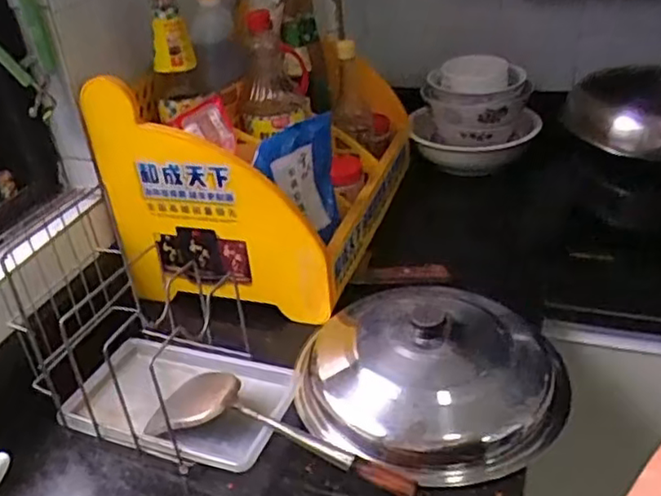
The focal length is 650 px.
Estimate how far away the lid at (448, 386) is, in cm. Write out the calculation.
Endpoints: (295, 386), (570, 386)
Actual span ≈ 33.2 cm
Apparent span = 570 − 295 = 275 px
Depth = focal length × actual span ÷ apparent span = 650 × 33.2 ÷ 275 = 78.5 cm
